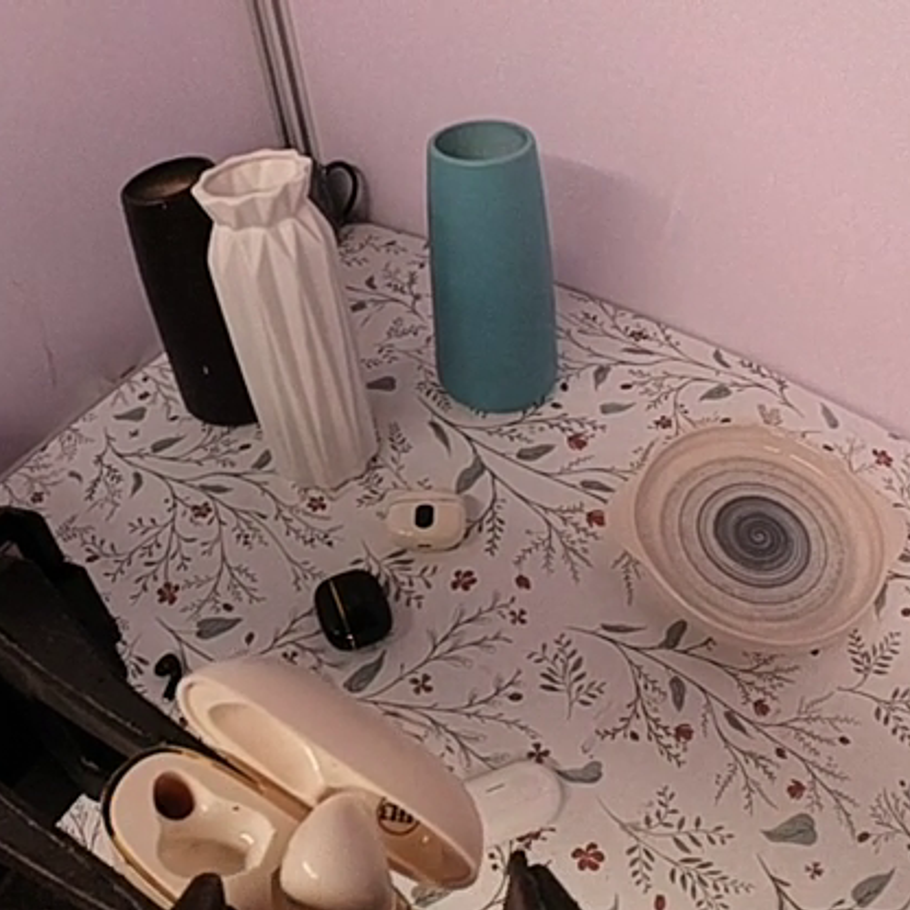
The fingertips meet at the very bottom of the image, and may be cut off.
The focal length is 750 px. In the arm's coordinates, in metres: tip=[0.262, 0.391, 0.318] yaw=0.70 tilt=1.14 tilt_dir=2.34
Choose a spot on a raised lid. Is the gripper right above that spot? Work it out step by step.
Raised lid: pixel (311, 736)
Going straight down, the gripper lands at: (368, 902)
Error right in the image ≈ -0.005 m
Error up in the image ≈ 0.022 m
Image right, in the arm's axes = (cos(yaw), sin(yaw)) = (cos(0.70), sin(0.70)) = (0.765, 0.644)
Image up, in the arm's axes = (-sin(yaw), cos(yaw)) = (-0.644, 0.765)
Move = error right × image right + error up × image up = -0.005 × (0.765, 0.644) + 0.022 × (-0.644, 0.765) = (-0.018, 0.014) m
Goal = tip + move = (0.262, 0.391) + (-0.018, 0.014) = (0.244, 0.405) m
Length of the move = √((-0.018)² + 0.014²) = 0.023 m
Lined up (within 0.02 m)? 0.023 ≥ 0.02, so no
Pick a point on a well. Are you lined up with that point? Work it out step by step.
Well: pixel (184, 799)
Going straight down, the gripper lands at: (368, 902)
Error right in the image ≈ -0.028 m
Error up in the image ≈ 0.017 m
Image right, in the arm's axes = (cos(yaw), sin(yaw)) = (cos(0.70), sin(0.70)) = (0.765, 0.644)
Image up, in the arm's axes = (-sin(yaw), cos(yaw)) = (-0.644, 0.765)
Move = error right × image right + error up × image up = -0.028 × (0.765, 0.644) + 0.017 × (-0.644, 0.765) = (-0.032, -0.005) m
Goal = tip + move = (0.262, 0.391) + (-0.032, -0.005) = (0.230, 0.386) m
Length of the move = √((-0.032)² + (-0.005)²) = 0.032 m
Lined up (within 0.02 m)? 0.032 ≥ 0.02, so no
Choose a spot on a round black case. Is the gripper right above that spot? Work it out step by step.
Round black case: pixel (353, 611)
Going straight down, the gripper lands at: (368, 902)
Error right in the image ≈ -0.048 m
Error up in the image ≈ 0.233 m
Image right, in the arm's axes = (cos(yaw), sin(yaw)) = (cos(0.70), sin(0.70)) = (0.765, 0.644)
Image up, in the arm's axes = (-sin(yaw), cos(yaw)) = (-0.644, 0.765)
Move = error right × image right + error up × image up = -0.048 × (0.765, 0.644) + 0.233 × (-0.644, 0.765) = (-0.187, 0.147) m
Goal = tip + move = (0.262, 0.391) + (-0.187, 0.147) = (0.075, 0.538) m
Length of the move = √((-0.187)² + 0.147²) = 0.238 m
Lined up (within 0.02 m)? 0.238 ≥ 0.02, so no
